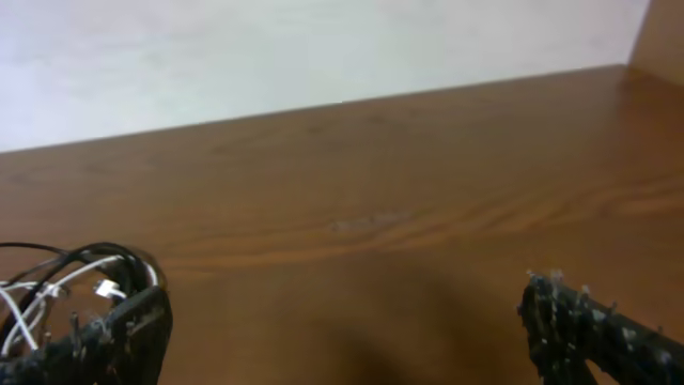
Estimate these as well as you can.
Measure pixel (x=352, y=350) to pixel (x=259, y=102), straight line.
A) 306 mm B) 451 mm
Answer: B
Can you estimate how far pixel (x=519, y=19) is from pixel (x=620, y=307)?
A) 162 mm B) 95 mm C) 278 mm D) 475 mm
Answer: D
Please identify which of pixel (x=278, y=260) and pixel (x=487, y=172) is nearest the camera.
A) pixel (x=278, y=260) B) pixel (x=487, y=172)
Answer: A
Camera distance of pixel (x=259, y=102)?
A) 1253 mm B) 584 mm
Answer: B
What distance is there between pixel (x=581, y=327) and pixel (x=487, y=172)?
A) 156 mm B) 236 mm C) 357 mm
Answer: C
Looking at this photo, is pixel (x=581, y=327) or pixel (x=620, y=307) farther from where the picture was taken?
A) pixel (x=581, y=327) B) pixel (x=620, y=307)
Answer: B
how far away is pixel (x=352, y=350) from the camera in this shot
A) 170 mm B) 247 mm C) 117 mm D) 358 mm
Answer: B
